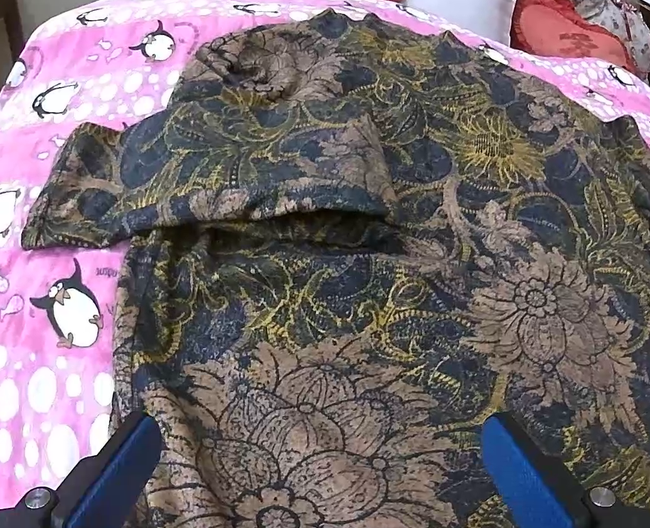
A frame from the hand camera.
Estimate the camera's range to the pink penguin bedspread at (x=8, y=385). ~5.6 in
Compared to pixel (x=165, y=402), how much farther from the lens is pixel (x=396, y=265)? ~2.1 in
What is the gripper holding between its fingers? Nothing, it is open and empty.
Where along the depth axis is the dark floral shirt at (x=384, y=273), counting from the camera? ~7.8 in
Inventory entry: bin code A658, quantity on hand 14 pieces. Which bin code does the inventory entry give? A658
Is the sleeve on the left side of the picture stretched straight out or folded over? It is folded over across the body of the garment.
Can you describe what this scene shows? A dark garment with a brown and yellow floral pattern lies on a pink cover printed with penguins and white dots. Two blue and black gripper fingers reach in from the bottom corners. Part of a red item and some pale fabric can be seen at the top right.
